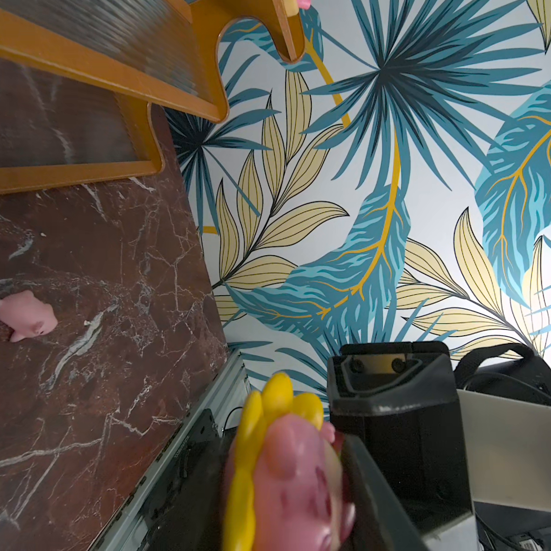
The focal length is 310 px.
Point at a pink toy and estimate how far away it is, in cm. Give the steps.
Position in the image: (19, 311)
Endpoints: (17, 293), (34, 336)
Apparent size = sqrt((34 - 17)**2 + (336 - 293)**2) = 46 px
Actual size ~ 3.9 cm
Depth = focal length * actual size / apparent size = 310 * 3.9 / 46 = 26.3 cm
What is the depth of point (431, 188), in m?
0.64
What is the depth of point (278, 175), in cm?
68.6
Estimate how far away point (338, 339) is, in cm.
73.5
